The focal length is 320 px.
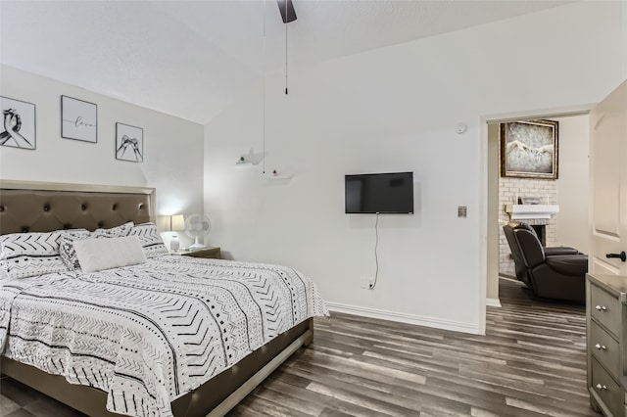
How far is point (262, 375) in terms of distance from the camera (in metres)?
2.16

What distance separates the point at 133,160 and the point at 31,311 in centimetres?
220

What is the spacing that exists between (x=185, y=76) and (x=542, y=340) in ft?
14.8

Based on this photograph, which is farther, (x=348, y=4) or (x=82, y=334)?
(x=348, y=4)

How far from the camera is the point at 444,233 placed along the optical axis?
3180 millimetres

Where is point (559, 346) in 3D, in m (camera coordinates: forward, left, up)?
(2.73, -2.12, -1.18)

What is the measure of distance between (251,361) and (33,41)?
3053 millimetres

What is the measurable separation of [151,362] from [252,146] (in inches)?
127

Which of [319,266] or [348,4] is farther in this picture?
[319,266]

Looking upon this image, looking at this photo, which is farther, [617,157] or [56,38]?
[56,38]

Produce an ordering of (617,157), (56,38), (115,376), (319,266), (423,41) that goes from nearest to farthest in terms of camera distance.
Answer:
(115,376)
(617,157)
(56,38)
(423,41)
(319,266)

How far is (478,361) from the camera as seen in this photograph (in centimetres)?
248

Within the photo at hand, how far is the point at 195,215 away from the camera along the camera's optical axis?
4.24m

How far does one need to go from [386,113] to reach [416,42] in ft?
2.45

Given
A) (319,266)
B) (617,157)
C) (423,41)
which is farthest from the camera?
(319,266)

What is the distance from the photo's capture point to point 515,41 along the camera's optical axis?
2.86m

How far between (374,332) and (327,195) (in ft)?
5.16

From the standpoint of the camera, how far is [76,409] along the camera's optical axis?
5.87ft

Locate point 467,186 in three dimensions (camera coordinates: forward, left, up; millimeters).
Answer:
(3074, -1489, 213)

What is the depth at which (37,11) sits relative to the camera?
2395mm

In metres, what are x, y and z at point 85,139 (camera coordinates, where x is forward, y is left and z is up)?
(3.21, 2.30, 0.70)

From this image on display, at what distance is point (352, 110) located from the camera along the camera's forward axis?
11.9 ft

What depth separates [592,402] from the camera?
6.19ft
